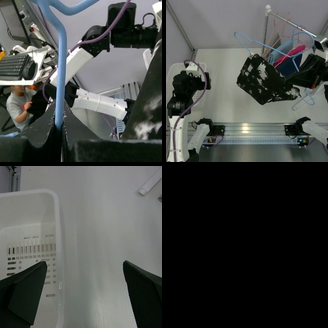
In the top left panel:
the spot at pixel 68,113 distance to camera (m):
0.110
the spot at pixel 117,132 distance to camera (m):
0.790
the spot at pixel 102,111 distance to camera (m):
0.694
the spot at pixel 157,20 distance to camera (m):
0.469
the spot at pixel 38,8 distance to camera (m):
0.784
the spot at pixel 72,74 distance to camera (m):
0.597
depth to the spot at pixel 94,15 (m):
0.806
